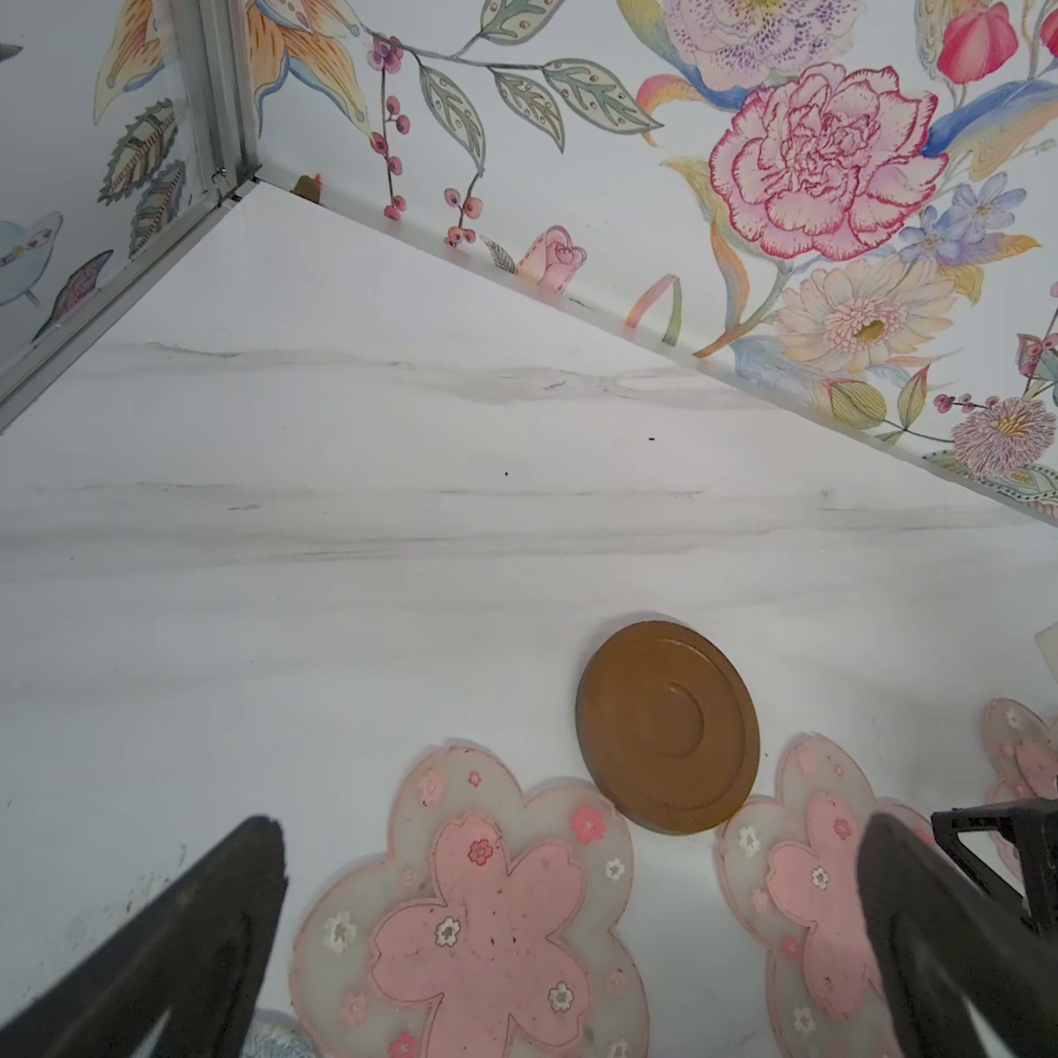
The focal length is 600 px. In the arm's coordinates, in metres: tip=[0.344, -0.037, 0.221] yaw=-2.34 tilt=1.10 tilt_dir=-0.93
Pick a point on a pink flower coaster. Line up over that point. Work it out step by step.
Pink flower coaster: at (459, 949)
Spot straight below the gripper: (422, 926)
Gap right in the image ≈ 0.018 m
Gap up in the image ≈ -0.008 m
Image right, in the arm's axes = (cos(yaw), sin(yaw)) = (cos(-2.34), sin(-2.34)) = (-0.696, -0.718)
Image up, in the arm's axes = (-sin(yaw), cos(yaw)) = (0.718, -0.696)
Move = gap right × image right + gap up × image up = 0.018 × (-0.696, -0.718) + (-0.008) × (0.718, -0.696) = (-0.018, -0.007) m
Goal = tip + move = (0.344, -0.037) + (-0.018, -0.007) = (0.326, -0.044) m
Distance to move = √((-0.018)² + (-0.007)²) = 0.019 m
Lined up before the move (within 0.02 m)? 0.019 < 0.02, so yes
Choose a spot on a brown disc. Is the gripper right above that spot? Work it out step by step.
Brown disc: at (665, 718)
Spot straight below the gripper: (422, 926)
Gap right in the image ≈ 0.123 m
Gap up in the image ≈ 0.093 m
Image right, in the arm's axes = (cos(yaw), sin(yaw)) = (cos(-2.34), sin(-2.34)) = (-0.696, -0.718)
Image up, in the arm's axes = (-sin(yaw), cos(yaw)) = (0.718, -0.696)
Move = gap right × image right + gap up × image up = 0.123 × (-0.696, -0.718) + 0.093 × (0.718, -0.696) = (-0.019, -0.153) m
Goal = tip + move = (0.344, -0.037) + (-0.019, -0.153) = (0.325, -0.190) m
Distance to move = √((-0.019)² + (-0.153)²) = 0.154 m
Lined up (within 0.02 m)? 0.154 ≥ 0.02, so no
